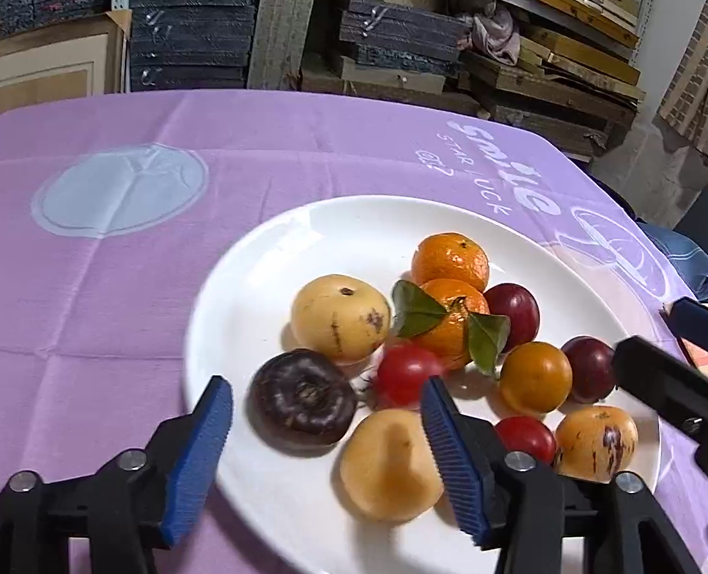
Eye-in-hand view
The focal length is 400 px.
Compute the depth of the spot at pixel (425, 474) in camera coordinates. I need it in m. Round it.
Around 0.13 m
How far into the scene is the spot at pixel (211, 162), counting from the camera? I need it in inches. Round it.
Around 13 in
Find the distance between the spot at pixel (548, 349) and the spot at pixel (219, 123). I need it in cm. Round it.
Around 41 cm
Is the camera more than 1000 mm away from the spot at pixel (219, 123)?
No
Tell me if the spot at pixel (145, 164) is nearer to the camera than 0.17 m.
No
